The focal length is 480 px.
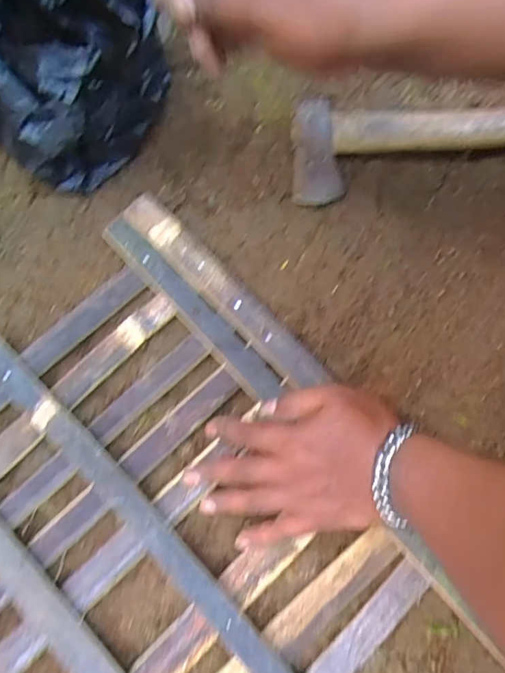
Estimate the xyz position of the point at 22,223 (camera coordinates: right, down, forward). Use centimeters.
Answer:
(-21.8, -10.7, 44.3)

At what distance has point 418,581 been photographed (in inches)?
15.46

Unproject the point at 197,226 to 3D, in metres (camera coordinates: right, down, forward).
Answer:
(-0.051, -0.102, 0.441)

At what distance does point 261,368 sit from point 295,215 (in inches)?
5.77

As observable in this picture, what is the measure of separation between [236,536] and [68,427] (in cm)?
16.4

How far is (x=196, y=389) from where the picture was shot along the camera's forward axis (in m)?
0.415

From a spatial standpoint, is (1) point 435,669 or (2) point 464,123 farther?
(2) point 464,123

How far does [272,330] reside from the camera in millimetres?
414

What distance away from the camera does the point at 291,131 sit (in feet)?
1.463

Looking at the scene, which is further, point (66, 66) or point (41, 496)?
point (41, 496)

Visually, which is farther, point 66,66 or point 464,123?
point 464,123

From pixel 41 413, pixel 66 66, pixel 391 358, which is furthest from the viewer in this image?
pixel 391 358

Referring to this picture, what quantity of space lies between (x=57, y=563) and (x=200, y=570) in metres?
0.120

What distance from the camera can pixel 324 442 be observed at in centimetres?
35.4

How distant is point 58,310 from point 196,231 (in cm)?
14.5

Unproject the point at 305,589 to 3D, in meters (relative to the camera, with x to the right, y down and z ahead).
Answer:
(0.042, 0.202, 0.395)

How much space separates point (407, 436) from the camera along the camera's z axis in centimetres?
35.5

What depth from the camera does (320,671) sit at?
15.07 inches

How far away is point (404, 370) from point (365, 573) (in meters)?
0.169

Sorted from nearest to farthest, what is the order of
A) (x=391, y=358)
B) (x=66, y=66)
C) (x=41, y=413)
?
(x=66, y=66) < (x=41, y=413) < (x=391, y=358)

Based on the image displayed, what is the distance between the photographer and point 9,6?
0.394m

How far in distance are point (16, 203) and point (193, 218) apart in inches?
6.76

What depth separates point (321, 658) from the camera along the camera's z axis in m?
0.385
